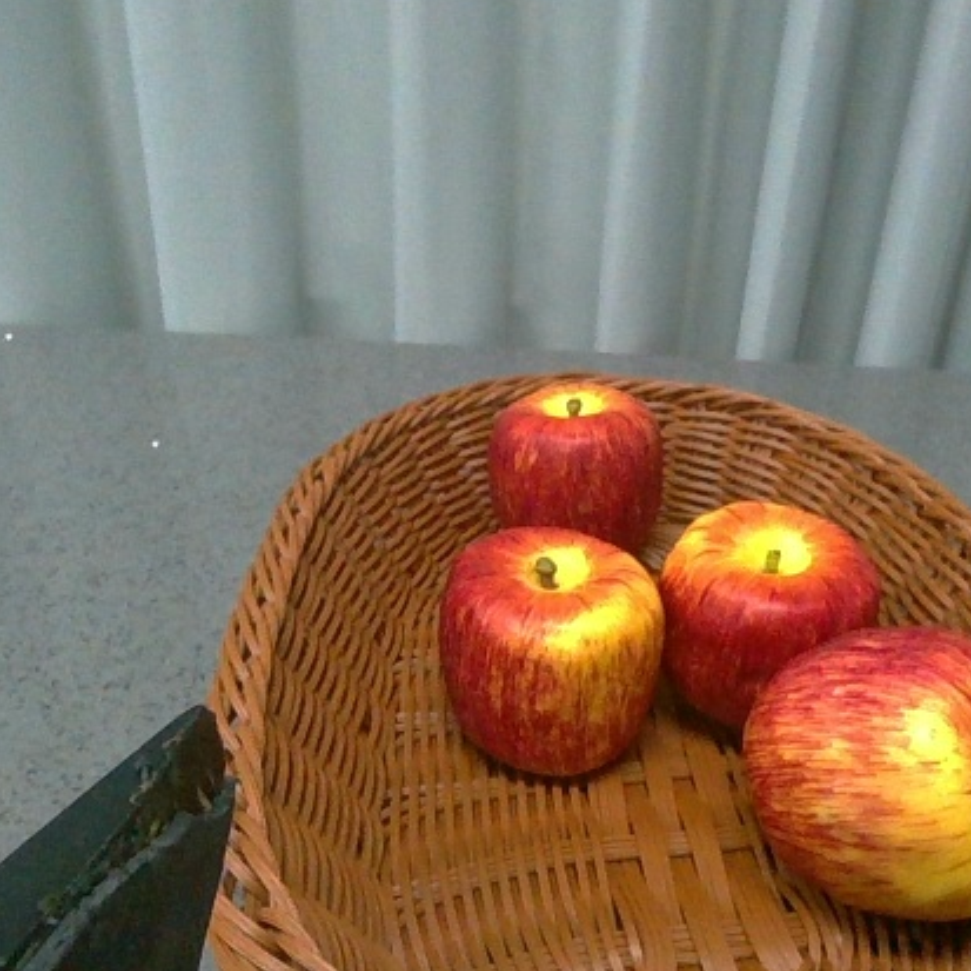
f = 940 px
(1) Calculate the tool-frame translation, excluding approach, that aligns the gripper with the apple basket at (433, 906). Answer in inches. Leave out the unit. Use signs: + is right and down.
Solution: -1.2, 5.6
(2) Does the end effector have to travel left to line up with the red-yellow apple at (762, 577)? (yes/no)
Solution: No.
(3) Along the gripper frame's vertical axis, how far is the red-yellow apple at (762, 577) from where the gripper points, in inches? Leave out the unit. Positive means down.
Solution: 3.1
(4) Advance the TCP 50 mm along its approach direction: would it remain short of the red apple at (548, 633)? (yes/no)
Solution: Yes.
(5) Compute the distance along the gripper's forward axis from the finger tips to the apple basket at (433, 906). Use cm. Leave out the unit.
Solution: 8.6
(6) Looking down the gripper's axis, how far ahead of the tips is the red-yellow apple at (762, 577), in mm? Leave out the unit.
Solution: 148
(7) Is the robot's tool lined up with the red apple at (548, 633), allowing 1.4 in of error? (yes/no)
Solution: No.
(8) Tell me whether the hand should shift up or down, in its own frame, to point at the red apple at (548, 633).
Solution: down
